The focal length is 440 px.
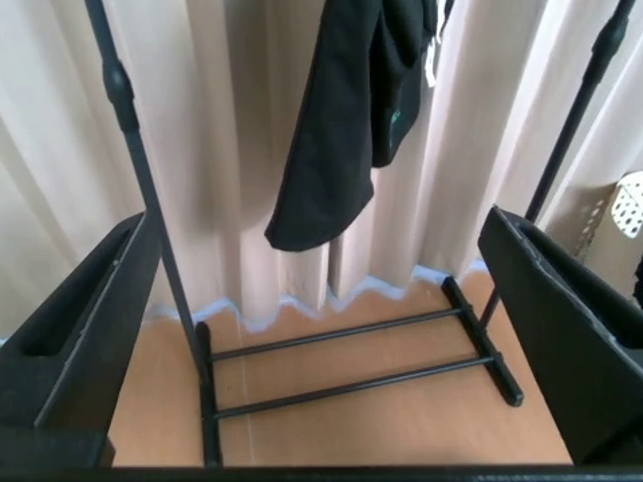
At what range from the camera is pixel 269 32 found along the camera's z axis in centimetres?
81.5

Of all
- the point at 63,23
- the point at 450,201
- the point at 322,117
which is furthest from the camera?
the point at 450,201

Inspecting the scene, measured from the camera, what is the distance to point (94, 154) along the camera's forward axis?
3.011 ft

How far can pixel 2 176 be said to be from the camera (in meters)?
0.899

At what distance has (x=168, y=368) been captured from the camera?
122.6cm

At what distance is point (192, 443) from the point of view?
1072mm

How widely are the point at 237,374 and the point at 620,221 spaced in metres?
1.102

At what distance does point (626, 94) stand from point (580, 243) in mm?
514

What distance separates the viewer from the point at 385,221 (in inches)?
48.38

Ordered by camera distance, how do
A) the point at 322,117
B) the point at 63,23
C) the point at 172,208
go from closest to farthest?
the point at 322,117 → the point at 63,23 → the point at 172,208

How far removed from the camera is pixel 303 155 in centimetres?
52.2

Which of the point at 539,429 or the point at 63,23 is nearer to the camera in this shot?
the point at 63,23

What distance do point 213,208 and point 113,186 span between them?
0.237 meters

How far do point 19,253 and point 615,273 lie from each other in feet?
5.155

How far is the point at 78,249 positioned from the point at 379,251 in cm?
81.9

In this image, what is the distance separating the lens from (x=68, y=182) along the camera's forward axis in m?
0.931

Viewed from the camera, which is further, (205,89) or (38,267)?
(38,267)

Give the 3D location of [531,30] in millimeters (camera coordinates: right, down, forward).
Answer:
(407, -413, 883)

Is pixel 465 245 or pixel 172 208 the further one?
pixel 465 245

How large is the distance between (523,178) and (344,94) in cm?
91.4

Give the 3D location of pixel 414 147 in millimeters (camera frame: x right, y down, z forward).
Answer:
(214, -217, 1039)

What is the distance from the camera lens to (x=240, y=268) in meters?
1.156

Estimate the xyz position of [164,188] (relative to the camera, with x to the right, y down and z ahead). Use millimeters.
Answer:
(-367, -123, 995)
